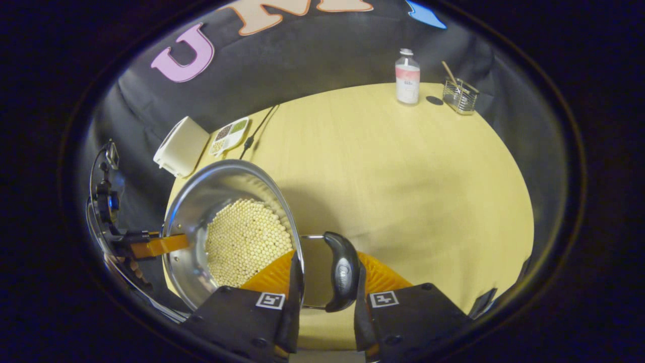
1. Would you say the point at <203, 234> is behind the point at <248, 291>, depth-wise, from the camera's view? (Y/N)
Y
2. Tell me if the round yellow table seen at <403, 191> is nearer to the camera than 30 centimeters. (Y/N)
Y
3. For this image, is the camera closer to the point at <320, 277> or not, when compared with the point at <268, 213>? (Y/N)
Y
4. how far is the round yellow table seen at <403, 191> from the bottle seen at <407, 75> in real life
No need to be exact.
29 centimeters
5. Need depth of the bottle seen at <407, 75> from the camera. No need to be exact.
23 centimeters
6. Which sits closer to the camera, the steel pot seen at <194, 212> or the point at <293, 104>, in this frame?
the steel pot seen at <194, 212>
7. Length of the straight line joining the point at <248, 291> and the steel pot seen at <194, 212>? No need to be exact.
25 centimeters
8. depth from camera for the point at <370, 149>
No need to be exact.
25 centimeters
